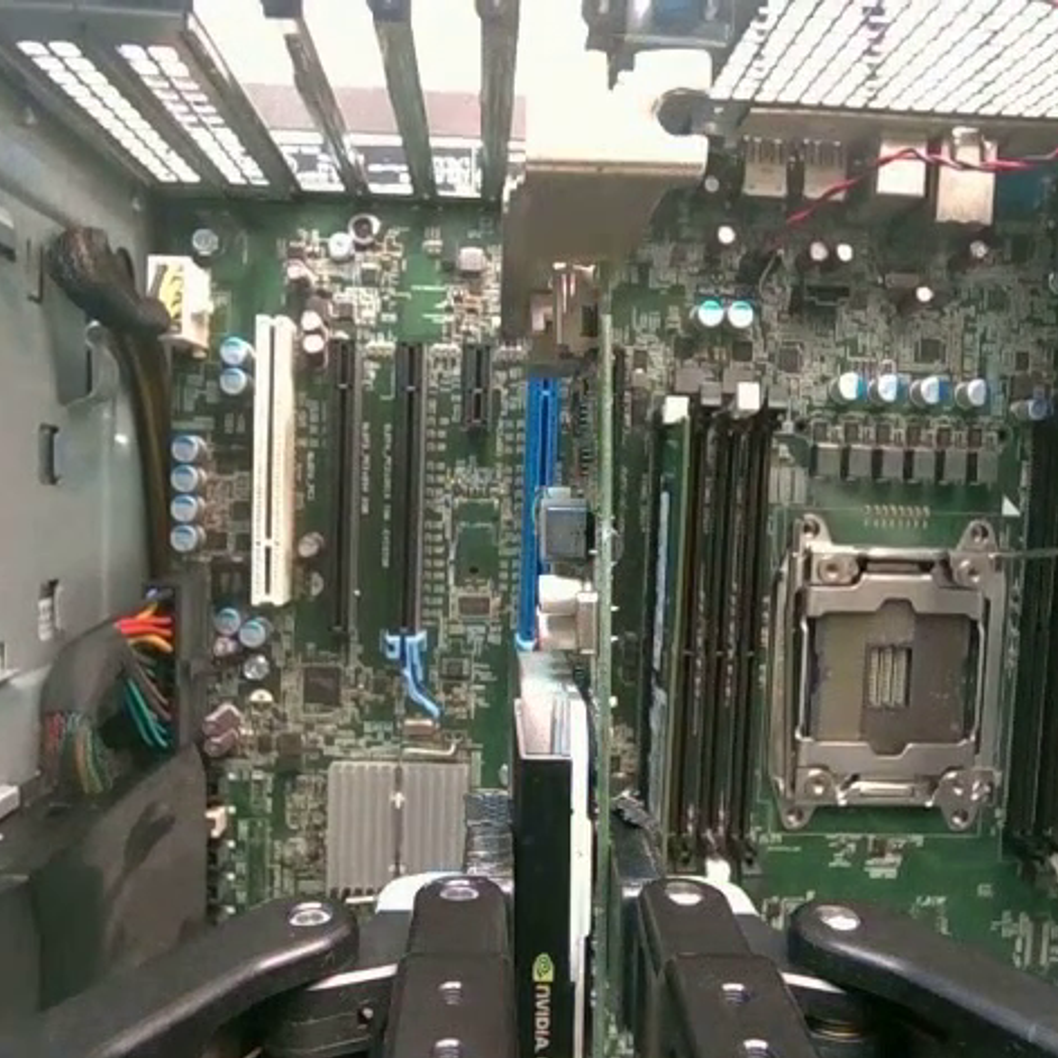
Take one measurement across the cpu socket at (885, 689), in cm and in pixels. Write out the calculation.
True span ≈ 8.4 cm
Endpoints: (881, 804), (891, 548)
Span in the image = sqrt((891 - 881)^2 + (804 - 548)^2) = 256 px
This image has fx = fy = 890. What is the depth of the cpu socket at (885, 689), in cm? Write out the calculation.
Depth = focal length * true span / span in the image = 890 * 8.4 / 256 = 29.2 cm
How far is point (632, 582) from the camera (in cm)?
28.2
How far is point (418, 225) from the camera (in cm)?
27.4
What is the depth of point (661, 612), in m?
0.266
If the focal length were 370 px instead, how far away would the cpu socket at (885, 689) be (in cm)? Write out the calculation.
Depth = focal length * true span / span in the image = 370 * 8.4 / 256 = 12.1 cm
